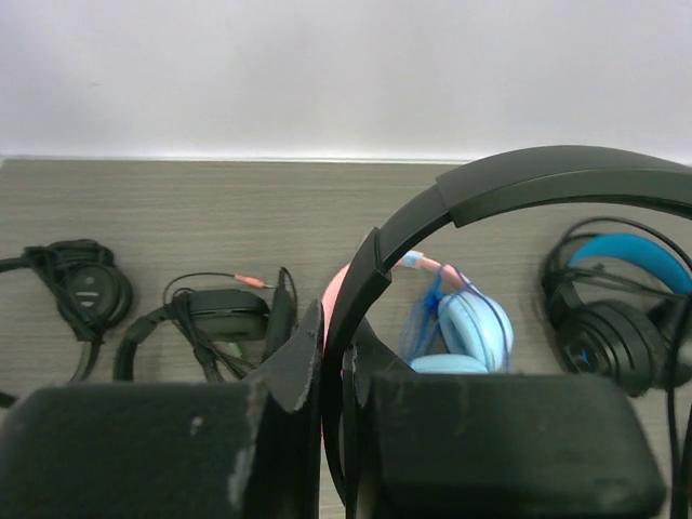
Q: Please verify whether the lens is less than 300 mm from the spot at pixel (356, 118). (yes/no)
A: No.
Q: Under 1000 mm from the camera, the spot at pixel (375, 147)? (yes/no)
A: Yes.
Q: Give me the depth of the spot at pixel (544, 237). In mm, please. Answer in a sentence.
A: The spot at pixel (544, 237) has a depth from the camera of 564 mm.
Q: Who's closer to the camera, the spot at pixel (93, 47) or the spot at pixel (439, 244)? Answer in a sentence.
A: The nearer to the camera, of the spot at pixel (93, 47) and the spot at pixel (439, 244), is the spot at pixel (93, 47).
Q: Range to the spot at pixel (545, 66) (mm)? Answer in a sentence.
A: Seen from the camera, the spot at pixel (545, 66) lies at a depth of 483 mm.
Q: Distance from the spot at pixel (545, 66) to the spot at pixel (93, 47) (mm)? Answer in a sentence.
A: The vector from the spot at pixel (93, 47) to the spot at pixel (545, 66) has a length of 495 mm.
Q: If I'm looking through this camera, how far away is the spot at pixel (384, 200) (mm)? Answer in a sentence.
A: The spot at pixel (384, 200) sits 571 mm from the camera.
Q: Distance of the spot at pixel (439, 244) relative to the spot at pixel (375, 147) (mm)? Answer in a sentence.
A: The spot at pixel (375, 147) and the spot at pixel (439, 244) sit about 164 mm from each other.
